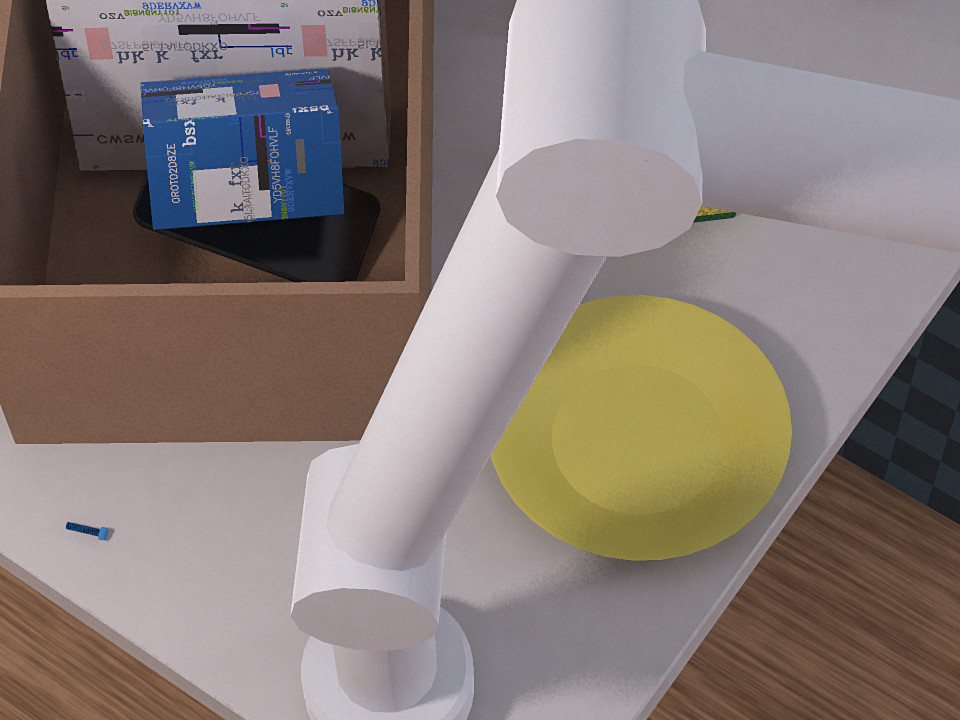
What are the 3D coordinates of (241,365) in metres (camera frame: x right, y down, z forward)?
(-0.141, 0.003, 1.389)

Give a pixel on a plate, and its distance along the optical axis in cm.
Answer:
(647, 431), 146.3 cm

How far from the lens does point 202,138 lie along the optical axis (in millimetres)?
1420

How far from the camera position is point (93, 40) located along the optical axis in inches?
58.19

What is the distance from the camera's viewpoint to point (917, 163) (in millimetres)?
873

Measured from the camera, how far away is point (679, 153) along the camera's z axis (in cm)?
84.8

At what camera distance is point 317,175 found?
144.2 centimetres

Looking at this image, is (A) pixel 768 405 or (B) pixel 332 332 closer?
(B) pixel 332 332

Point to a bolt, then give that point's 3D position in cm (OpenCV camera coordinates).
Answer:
(88,530), at (-23.9, 10.4, 143.2)

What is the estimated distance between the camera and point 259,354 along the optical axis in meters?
1.379

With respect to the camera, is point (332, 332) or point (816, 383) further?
point (816, 383)

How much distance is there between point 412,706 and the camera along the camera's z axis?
1.337 meters

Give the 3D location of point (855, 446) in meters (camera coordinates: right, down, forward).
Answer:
(0.398, 0.092, 2.483)

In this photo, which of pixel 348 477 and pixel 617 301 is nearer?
pixel 348 477

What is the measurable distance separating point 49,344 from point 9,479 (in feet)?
0.423

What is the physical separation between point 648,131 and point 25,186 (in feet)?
2.358

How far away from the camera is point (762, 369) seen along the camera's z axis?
4.806 feet

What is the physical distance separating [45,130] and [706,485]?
0.490m

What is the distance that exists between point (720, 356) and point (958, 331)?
78.9 centimetres
